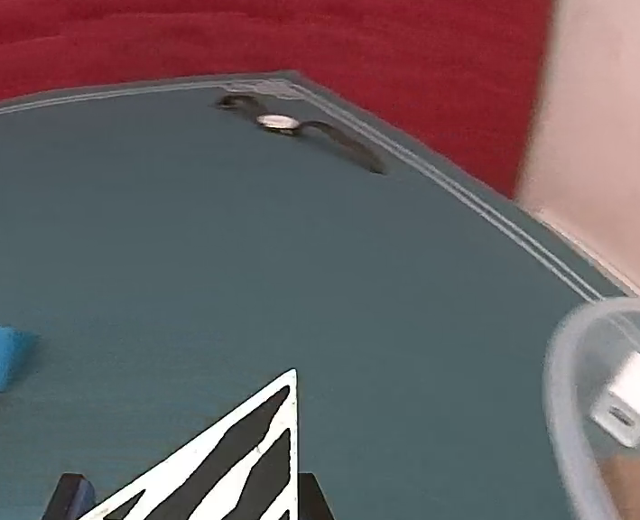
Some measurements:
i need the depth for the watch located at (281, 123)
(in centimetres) Around 48.1 centimetres
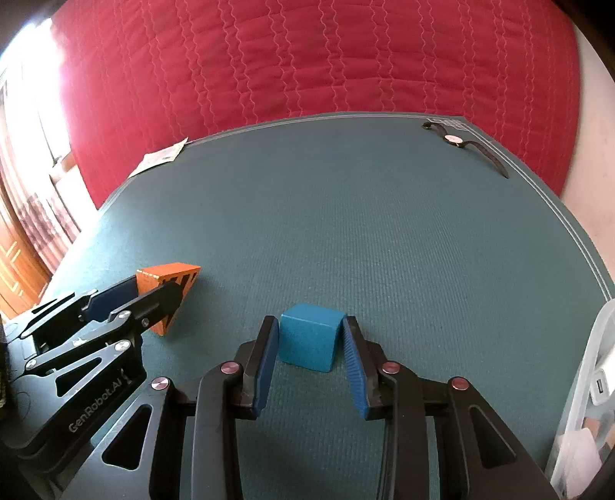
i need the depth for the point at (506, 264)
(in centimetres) Around 13.7 centimetres
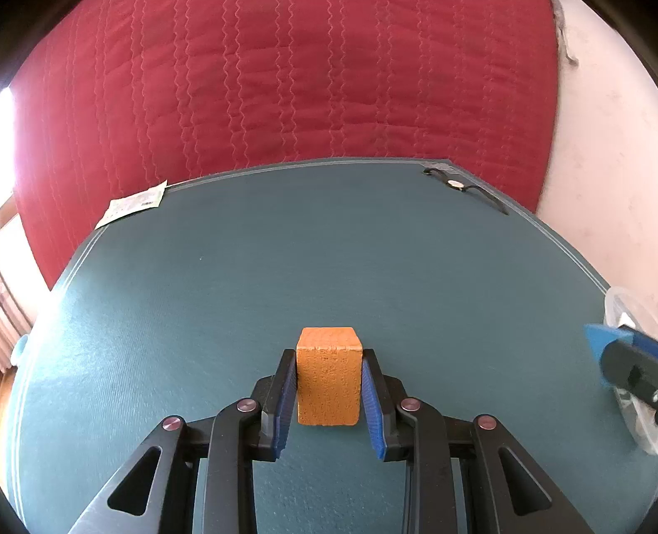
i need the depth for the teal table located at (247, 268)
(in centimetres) Around 22.6 centimetres
